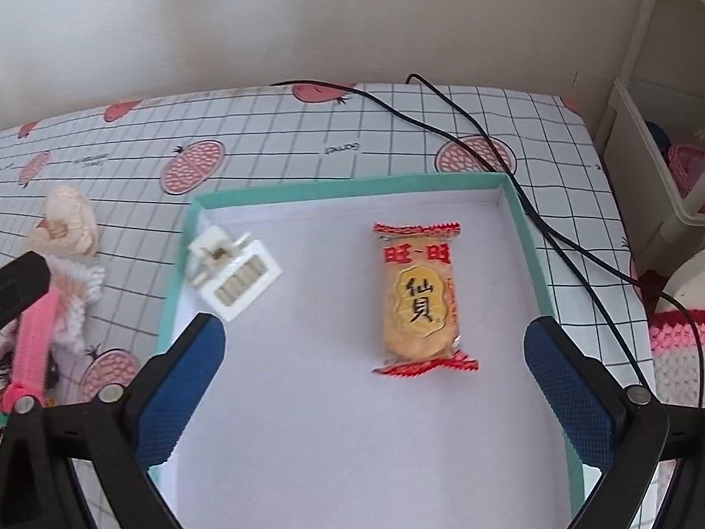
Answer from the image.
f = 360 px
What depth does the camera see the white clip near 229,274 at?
About 20.1 centimetres.
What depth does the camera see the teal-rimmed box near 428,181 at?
About 24.8 centimetres.
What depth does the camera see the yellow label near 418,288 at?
About 19.7 centimetres.
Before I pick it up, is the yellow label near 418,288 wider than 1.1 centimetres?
Yes.
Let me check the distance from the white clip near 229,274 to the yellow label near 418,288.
About 11.1 centimetres.
